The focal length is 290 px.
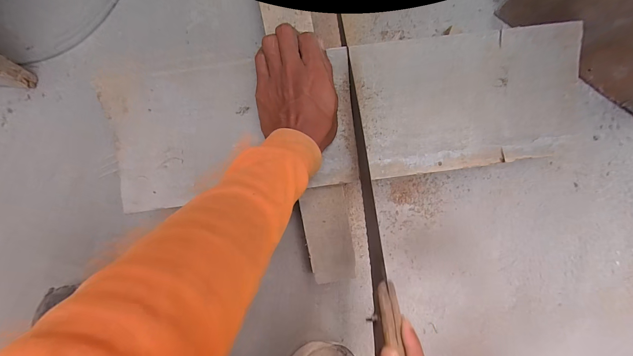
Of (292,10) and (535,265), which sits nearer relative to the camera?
(292,10)

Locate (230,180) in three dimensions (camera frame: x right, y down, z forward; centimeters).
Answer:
(-6.7, 0.2, 22.2)

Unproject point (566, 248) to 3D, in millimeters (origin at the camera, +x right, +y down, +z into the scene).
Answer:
(359, 101, 414)

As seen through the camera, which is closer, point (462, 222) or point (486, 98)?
point (486, 98)

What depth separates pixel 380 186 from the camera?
403 mm

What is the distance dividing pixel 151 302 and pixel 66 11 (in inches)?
17.62

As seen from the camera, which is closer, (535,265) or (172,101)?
(172,101)

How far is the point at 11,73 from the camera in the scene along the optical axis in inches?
13.78

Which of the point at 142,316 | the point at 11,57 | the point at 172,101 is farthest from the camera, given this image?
the point at 11,57

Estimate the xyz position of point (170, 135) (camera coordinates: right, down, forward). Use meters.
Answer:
(-0.168, -0.049, 0.334)

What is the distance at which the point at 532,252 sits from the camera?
1.360 ft

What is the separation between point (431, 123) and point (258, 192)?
0.24m

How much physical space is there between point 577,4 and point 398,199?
0.30 meters

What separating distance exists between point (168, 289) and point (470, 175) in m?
0.40

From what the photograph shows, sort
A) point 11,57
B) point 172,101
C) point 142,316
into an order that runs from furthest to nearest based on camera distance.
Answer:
1. point 11,57
2. point 172,101
3. point 142,316

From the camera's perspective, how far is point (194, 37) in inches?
15.01

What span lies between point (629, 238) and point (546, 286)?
0.447 feet

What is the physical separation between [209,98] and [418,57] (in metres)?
0.24

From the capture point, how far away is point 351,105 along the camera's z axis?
0.34m

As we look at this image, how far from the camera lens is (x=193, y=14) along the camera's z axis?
1.245 feet

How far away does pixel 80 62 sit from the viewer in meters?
0.38

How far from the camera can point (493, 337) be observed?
42.2 cm

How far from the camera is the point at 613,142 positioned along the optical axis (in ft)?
1.34
